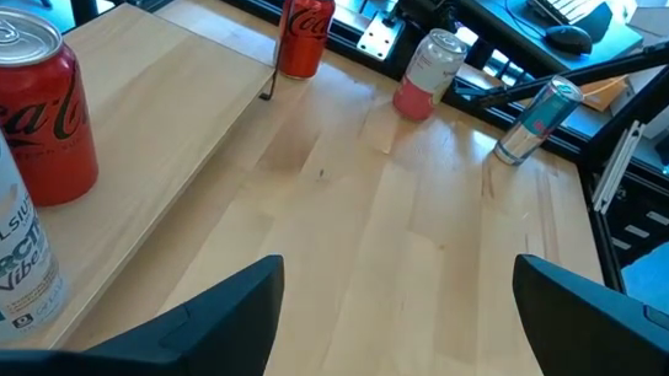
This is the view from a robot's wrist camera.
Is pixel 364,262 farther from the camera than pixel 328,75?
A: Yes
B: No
B
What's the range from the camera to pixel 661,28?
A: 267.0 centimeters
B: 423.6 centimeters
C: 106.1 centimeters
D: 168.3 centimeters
A
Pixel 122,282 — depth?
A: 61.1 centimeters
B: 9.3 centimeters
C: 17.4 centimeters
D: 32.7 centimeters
D
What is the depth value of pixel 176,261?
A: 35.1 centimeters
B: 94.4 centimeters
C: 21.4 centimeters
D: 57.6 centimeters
A
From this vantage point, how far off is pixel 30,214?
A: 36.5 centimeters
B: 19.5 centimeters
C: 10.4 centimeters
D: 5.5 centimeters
B
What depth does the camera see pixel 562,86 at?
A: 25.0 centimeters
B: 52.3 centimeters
B
